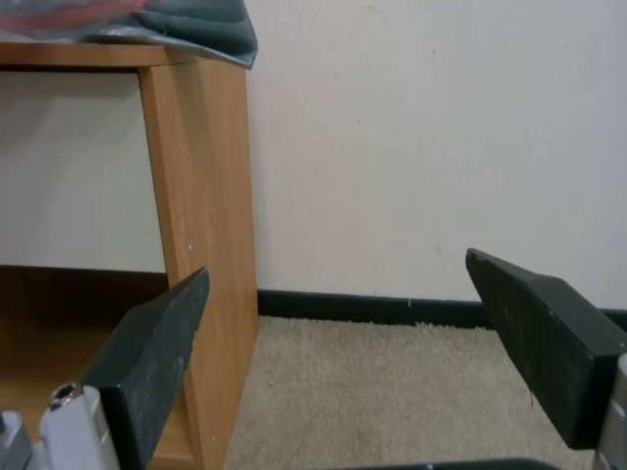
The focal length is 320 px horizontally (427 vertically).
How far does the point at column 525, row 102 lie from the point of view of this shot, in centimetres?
58.4 cm.

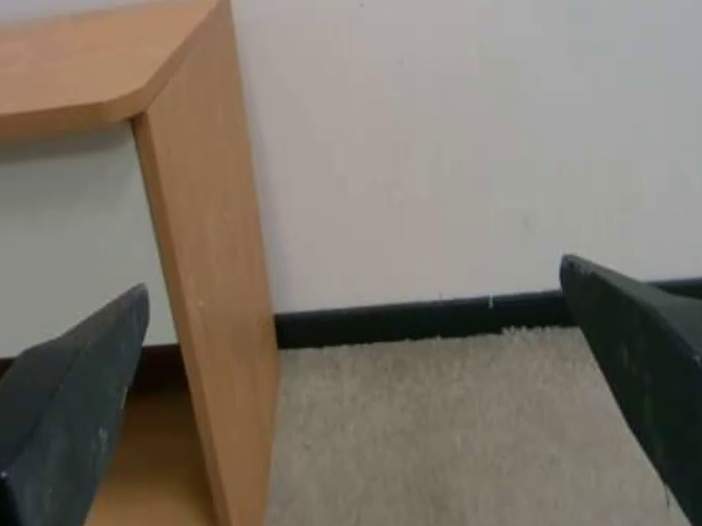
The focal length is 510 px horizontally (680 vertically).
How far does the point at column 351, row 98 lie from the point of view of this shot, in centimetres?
70.0 cm.

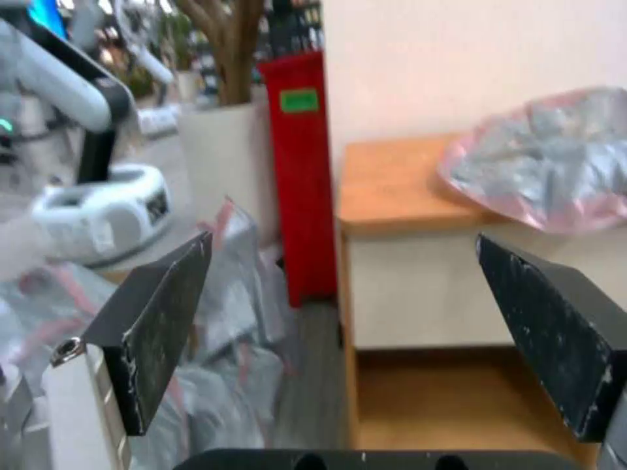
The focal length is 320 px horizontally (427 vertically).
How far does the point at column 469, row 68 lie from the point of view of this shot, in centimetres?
64.0 cm.

